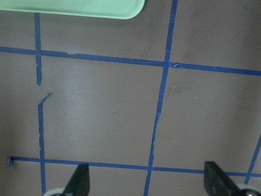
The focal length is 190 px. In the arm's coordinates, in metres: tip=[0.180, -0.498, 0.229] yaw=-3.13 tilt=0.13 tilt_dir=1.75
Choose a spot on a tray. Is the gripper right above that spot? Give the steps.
Tray: pixel (81, 8)
Spot straight below the gripper: (135, 100)
Error right in the picture: about -0.091 m
Error up in the picture: about 0.172 m
Picture right, in the arm's axes = (cos(yaw), sin(yaw)) = (cos(-3.13), sin(-3.13)) = (-1.000, -0.012)
Picture up, in the arm's axes = (-sin(yaw), cos(yaw)) = (0.012, -1.000)
Move = error right * picture right + error up * picture up = -0.091 * (-1.000, -0.012) + 0.172 * (0.012, -1.000) = (0.093, -0.171) m
Target = tip + move = (0.180, -0.498) + (0.093, -0.171) = (0.273, -0.669) m
Length of the move = sqrt(0.093^2 + (-0.171)^2) = 0.195 m
Lined up (within 0.02 m)? 0.195 >= 0.02, so no
